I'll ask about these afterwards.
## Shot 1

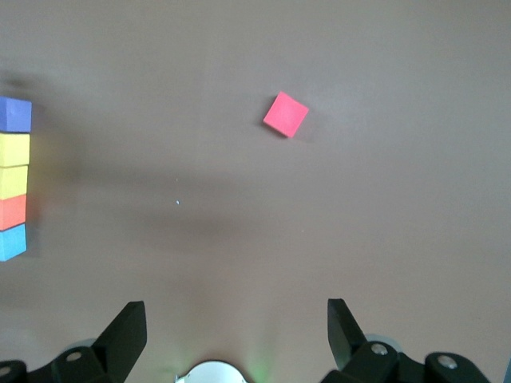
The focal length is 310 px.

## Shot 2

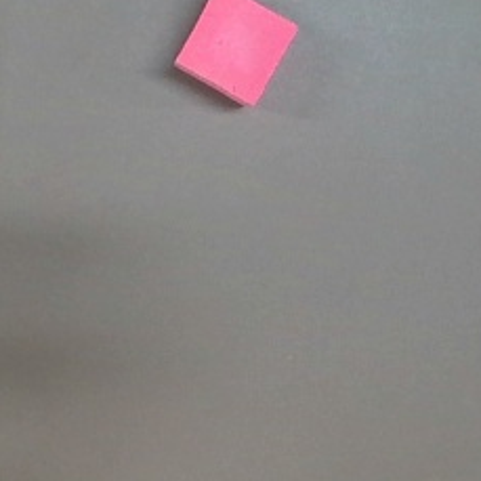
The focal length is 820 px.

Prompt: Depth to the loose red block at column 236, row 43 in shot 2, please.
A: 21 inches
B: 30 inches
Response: A

